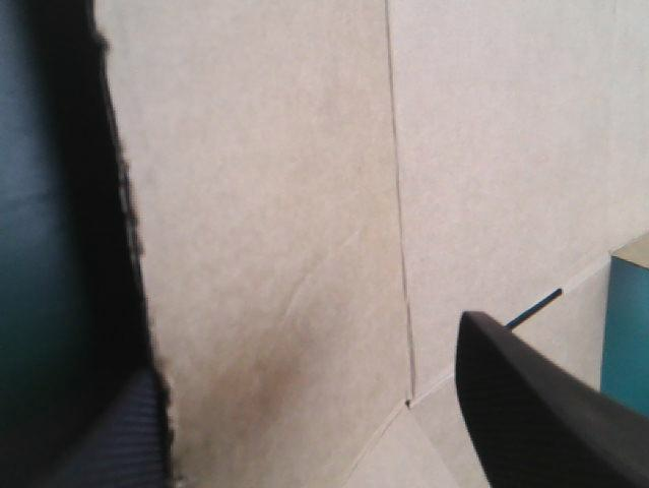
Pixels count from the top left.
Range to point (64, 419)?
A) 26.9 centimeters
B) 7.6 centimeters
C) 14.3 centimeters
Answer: B)
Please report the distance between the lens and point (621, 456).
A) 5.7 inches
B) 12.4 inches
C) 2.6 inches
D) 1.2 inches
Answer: C)
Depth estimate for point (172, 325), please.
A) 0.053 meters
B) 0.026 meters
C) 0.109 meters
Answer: C)
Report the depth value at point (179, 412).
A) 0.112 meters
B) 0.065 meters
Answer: A)
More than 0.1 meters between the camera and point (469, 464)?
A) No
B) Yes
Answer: B)
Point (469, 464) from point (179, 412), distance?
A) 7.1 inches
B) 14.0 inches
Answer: A)
